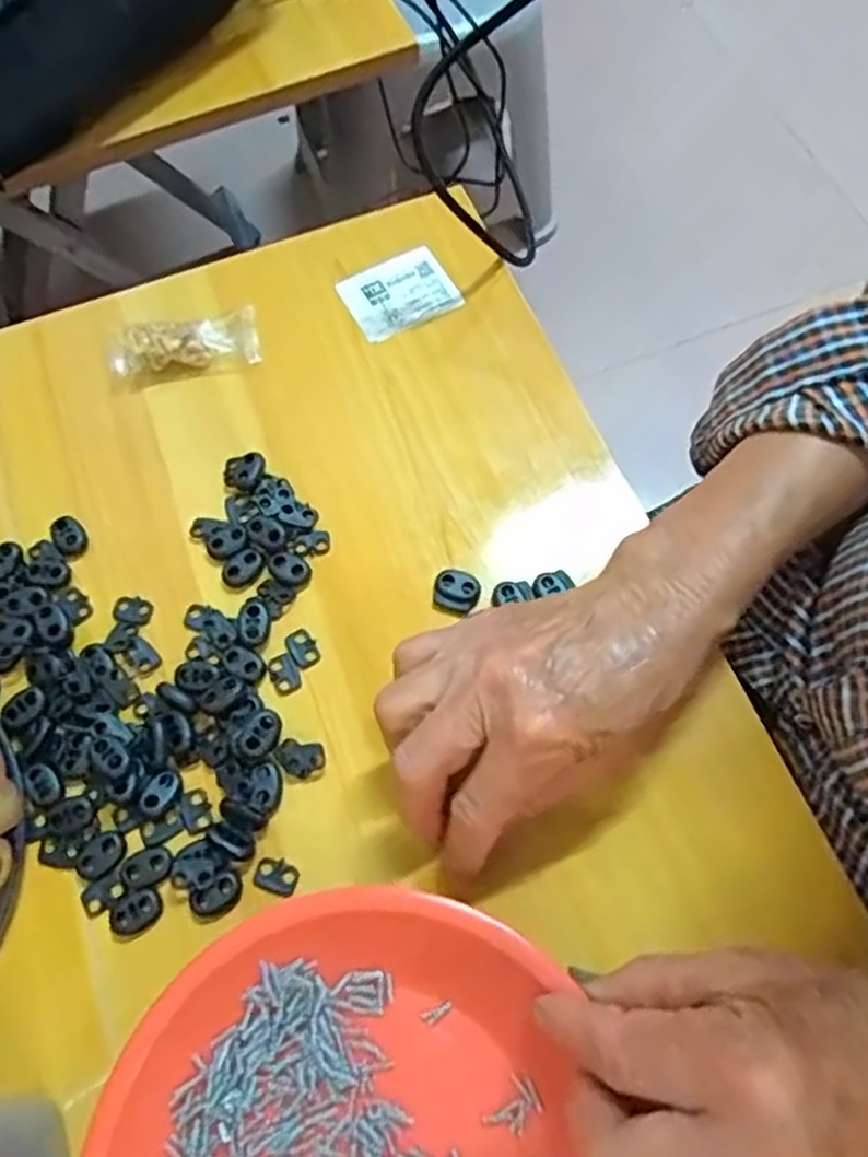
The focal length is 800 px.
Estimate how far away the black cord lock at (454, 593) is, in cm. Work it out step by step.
Edges: (432, 593), (481, 593)
True size ≈ 2.3 cm
Size in the image = 481 - 432 = 49 px
Depth = focal length * true size / size in the image = 800 * 2.3 / 49 = 37.6 cm
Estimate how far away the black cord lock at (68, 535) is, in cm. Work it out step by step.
Edges: (68, 516), (69, 560)
True size ≈ 2.2 cm
Size in the image = sqrt((69 - 68)^2 + (560 - 516)^2) = 44 px
Depth = focal length * true size / size in the image = 800 * 2.2 / 44 = 40.0 cm
